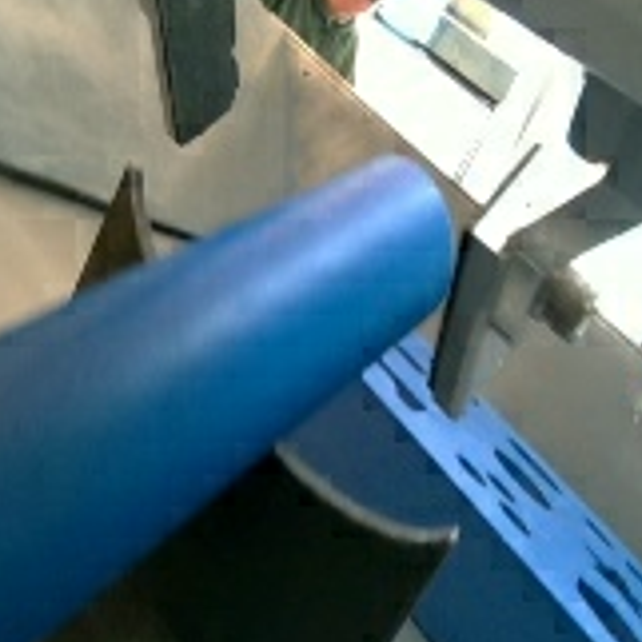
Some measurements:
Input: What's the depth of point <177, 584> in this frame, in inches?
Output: Approximately 6.5 inches.
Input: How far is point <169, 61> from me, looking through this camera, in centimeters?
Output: Approximately 21.5 centimeters.
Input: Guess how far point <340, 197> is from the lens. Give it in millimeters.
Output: Approximately 161 millimeters.
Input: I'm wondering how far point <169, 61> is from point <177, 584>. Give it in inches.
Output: Approximately 5.2 inches.
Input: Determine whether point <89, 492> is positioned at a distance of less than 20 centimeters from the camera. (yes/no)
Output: Yes.
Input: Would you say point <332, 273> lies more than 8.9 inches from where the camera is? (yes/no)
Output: No.
